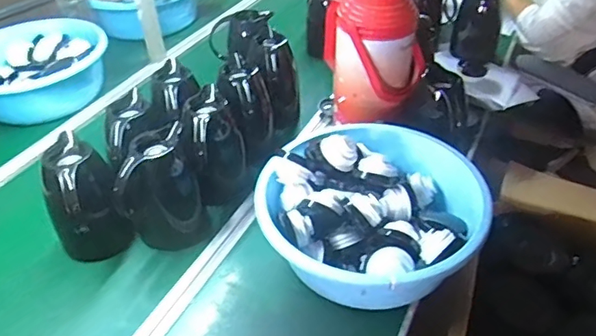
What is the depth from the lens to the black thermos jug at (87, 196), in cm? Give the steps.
Edges: (61, 132), (107, 259)
True size parallel to the image plane ≈ 23.3 cm
Apparent size = √((107 - 61)² + (259 - 132)²) = 135 px
Focal length ≈ 500 px
Distance from the camera = focal length · true size / apparent size = 500 · 23.3 / 135 = 86.3 cm
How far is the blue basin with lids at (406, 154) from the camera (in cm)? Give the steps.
Edges: (255, 215), (492, 215)
True size parallel to the image plane ≈ 39.4 cm
Apparent size = 492 - 255 = 237 px
Distance from the camera = focal length · true size / apparent size = 500 · 39.4 / 237 = 83.1 cm
